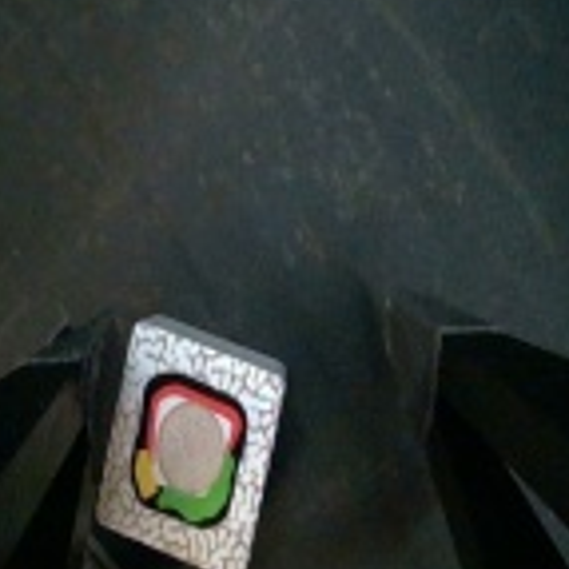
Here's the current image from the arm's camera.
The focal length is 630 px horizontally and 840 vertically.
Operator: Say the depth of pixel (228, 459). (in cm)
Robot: About 13.6cm.
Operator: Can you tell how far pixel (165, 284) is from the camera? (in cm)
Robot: About 16.2cm.
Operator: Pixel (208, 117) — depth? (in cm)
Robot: About 16.2cm.
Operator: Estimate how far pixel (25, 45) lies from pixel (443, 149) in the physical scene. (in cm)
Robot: About 11.2cm.
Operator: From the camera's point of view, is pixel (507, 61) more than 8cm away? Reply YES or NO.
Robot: YES.
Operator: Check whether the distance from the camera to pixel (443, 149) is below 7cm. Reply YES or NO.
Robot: NO.
